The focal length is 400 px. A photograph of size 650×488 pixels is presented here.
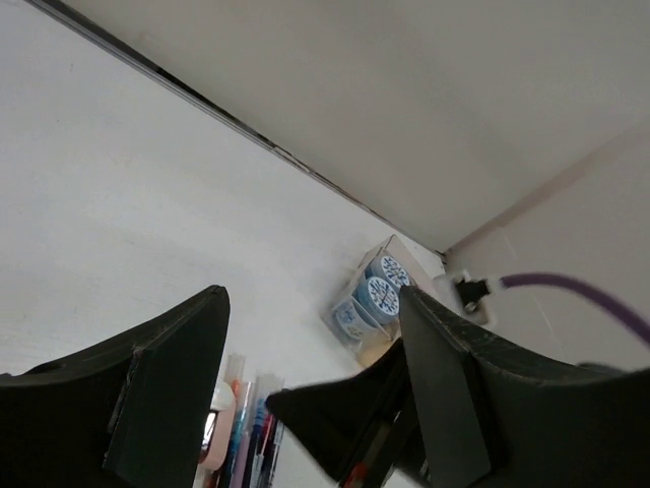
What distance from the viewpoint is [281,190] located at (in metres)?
0.635

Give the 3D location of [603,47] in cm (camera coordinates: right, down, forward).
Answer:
(45.2, -33.2, 64.4)

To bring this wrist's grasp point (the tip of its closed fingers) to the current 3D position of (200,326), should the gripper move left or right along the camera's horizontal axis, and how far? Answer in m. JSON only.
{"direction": "left", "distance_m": 0.031}

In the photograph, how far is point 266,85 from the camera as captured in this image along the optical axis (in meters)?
0.627

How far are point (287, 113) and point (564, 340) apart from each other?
0.677 metres

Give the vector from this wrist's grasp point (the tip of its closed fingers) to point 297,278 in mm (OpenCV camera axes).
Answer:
(-36, 22, 396)

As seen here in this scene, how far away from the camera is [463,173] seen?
0.831 meters

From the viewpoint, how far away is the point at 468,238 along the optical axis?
3.306 ft

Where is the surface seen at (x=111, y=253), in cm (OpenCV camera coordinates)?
(-20.0, 0.4, 36.5)

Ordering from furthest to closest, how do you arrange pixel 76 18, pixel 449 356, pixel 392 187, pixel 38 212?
pixel 392 187 → pixel 76 18 → pixel 38 212 → pixel 449 356

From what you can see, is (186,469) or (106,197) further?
(106,197)

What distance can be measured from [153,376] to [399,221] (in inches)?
34.02

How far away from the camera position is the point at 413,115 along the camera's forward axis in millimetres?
704

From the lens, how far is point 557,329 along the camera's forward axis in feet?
2.585

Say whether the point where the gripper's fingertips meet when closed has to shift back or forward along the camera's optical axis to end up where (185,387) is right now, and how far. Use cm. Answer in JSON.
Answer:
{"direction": "back", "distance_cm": 4.7}

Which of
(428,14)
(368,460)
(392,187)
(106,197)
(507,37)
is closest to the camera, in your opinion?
(368,460)

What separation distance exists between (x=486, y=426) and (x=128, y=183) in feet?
1.451

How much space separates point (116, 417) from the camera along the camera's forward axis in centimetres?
7.0

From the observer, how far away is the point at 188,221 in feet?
1.496

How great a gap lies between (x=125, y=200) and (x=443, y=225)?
73.0 centimetres

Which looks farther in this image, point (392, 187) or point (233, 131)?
point (392, 187)

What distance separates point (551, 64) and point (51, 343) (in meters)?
0.781

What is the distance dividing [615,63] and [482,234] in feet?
1.415

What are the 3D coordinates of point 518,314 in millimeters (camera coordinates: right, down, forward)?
(412, 140, 855)

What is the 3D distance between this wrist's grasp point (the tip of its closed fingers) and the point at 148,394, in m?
0.075

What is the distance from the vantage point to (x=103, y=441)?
66 millimetres

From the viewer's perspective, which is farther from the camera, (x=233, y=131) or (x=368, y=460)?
(x=233, y=131)
